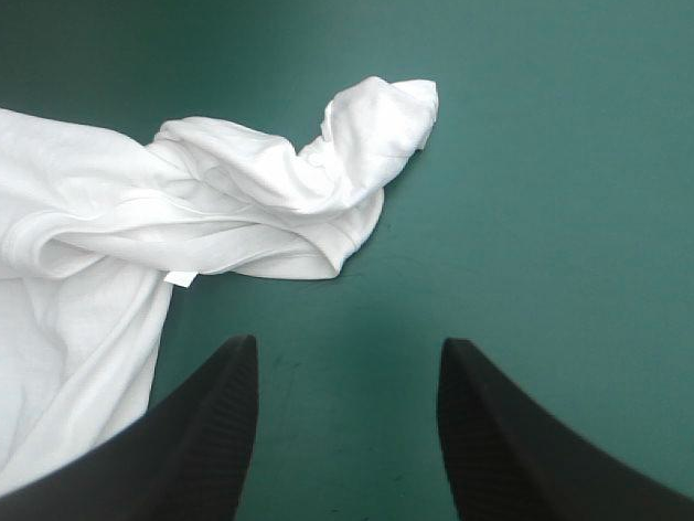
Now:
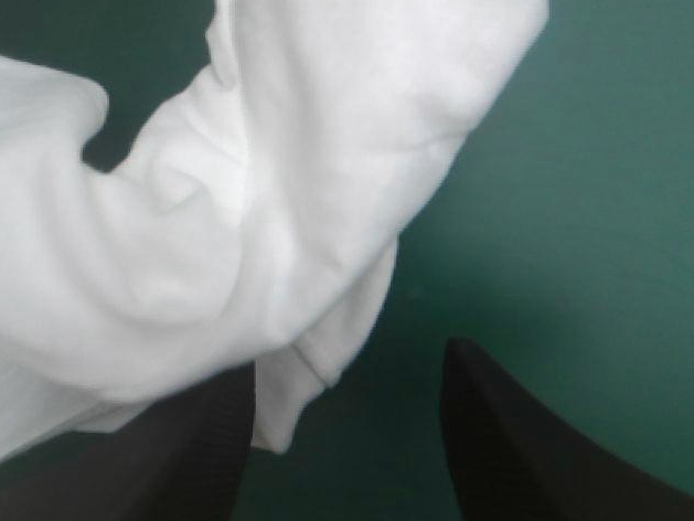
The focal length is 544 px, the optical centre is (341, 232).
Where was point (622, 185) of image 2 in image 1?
[473, 185]
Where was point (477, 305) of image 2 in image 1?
[419, 229]
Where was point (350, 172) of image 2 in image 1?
[374, 159]
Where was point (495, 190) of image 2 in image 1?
[427, 185]
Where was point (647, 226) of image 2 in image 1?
[483, 200]
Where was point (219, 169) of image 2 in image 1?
[330, 162]
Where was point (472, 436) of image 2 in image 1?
on the gripper
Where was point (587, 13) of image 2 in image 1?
[459, 125]
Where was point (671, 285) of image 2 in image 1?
[493, 223]
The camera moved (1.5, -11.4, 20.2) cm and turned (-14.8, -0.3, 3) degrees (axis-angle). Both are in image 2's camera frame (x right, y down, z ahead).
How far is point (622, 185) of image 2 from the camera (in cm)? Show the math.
Match in image 1: (473, 185)
Lens distortion: small
Without the rotation = (473, 185) rotated by (14.8, 0.3, -3) degrees = (477, 29)
Shift in y = 29 - 185 = -156 px
Pixels from centre = 29 - 232 = -203 px
Depth = (focal length * move down - pixels from centre * move ahead) / shift = (544 * (-11.4) - (-203) * 20.2) / (-156) = (-6201.6 - (-4100.6)) / (-156) = -2101 / (-156) = 13.5 cm
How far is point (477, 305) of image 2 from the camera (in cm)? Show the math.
Match in image 1: (419, 229)
Lens distortion: small
Without the rotation = (419, 229) rotated by (14.8, 0.3, -3) degrees = (421, 81)
Shift in y = 81 - 305 = -224 px
Pixels from centre = 81 - 232 = -151 px
Depth = (focal length * move down - pixels from centre * move ahead) / shift = (544 * (-11.4) - (-151) * 20.2) / (-224) = (-6201.6 - (-3050.2)) / (-224) = -3151.4 / (-224) = 14.1 cm
